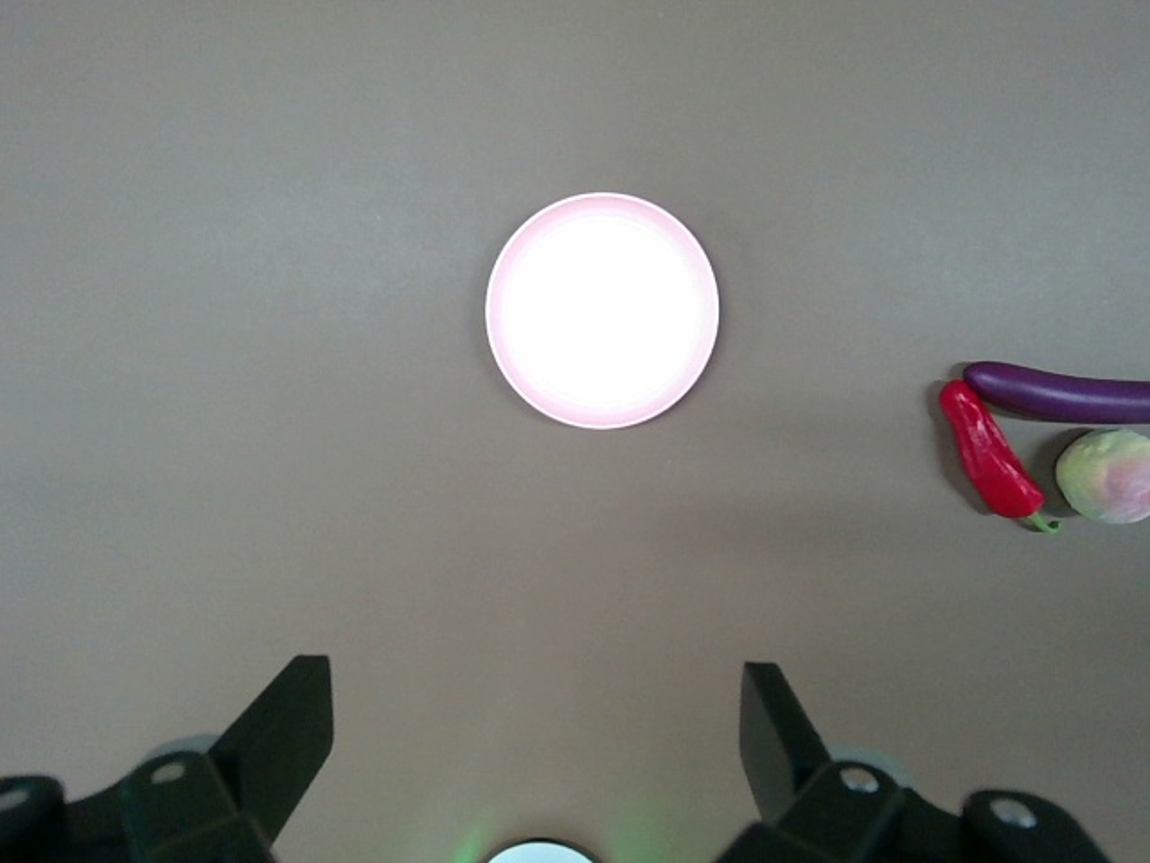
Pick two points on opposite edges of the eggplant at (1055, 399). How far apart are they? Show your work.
Actual size ≈ 3.8 cm
Edges: (1053, 419), (1059, 374)
Size in the image = √((1059 - 1053)² + (419 - 374)²) = 45 px
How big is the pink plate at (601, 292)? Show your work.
Actual size ≈ 19.8 cm
Edges: (602, 193), (602, 428)
Size in the image = 428 - 193 = 235 px
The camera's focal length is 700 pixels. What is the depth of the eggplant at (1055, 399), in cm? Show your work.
Distance from the camera = focal length · actual size / size in the image = 700 · 3.8 / 45 = 59.1 cm
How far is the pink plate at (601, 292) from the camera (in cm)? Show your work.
Distance from the camera = focal length · actual size / size in the image = 700 · 19.8 / 235 = 59.0 cm
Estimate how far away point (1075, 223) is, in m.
0.590
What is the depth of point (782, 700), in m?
0.131
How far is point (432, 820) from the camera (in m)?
0.714
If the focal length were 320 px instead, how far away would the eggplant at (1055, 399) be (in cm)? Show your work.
Distance from the camera = focal length · actual size / size in the image = 320 · 3.8 / 45 = 27.0 cm
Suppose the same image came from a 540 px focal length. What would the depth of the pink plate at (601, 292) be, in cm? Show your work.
Distance from the camera = focal length · actual size / size in the image = 540 · 19.8 / 235 = 45.5 cm
